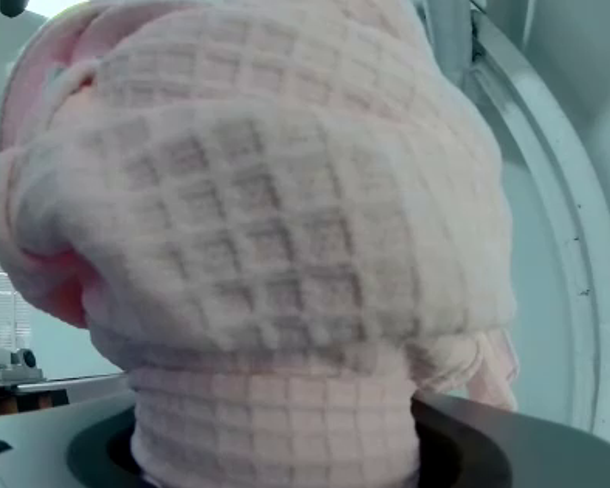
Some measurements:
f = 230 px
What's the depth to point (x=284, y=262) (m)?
0.063 meters
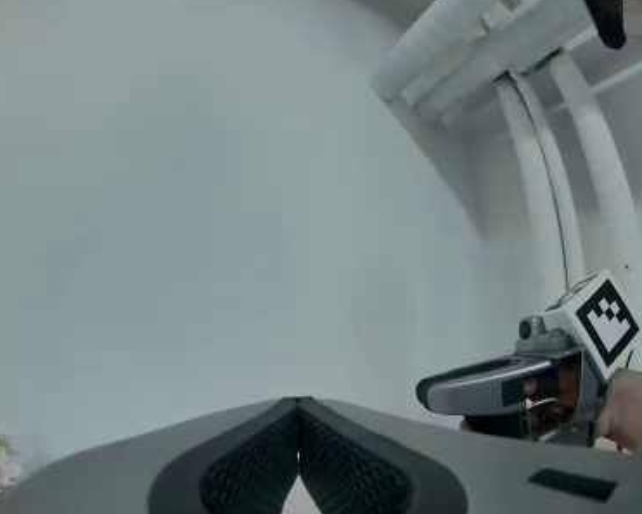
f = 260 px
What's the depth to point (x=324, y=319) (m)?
0.587 meters
